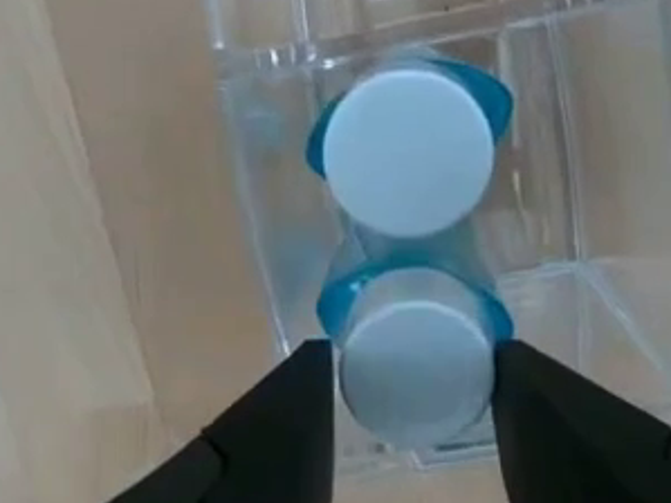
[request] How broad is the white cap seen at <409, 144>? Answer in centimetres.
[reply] 2.2 centimetres
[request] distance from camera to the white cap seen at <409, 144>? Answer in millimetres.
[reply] 96 millimetres
